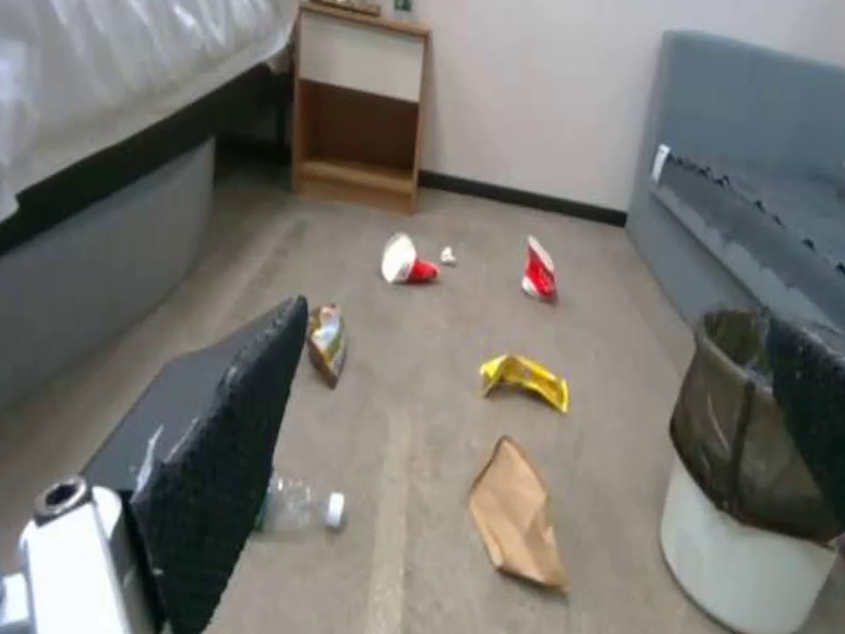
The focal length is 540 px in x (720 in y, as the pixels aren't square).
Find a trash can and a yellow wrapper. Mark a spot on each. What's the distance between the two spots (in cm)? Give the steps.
Trash can: at (748, 528), depth ≈ 59.9 cm
Yellow wrapper: at (511, 370), depth ≈ 97.0 cm
Offset across the image ≈ 25.7 cm
Depth offset = 97.0 - 59.9 = 37.1 cm
Straight-line distance = √(offset across the image² + depth offset²) = √(25.7² + 37.1²) = 45.1 cm
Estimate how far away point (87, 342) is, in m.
0.831
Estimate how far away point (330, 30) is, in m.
1.482
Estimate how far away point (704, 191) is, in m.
1.334
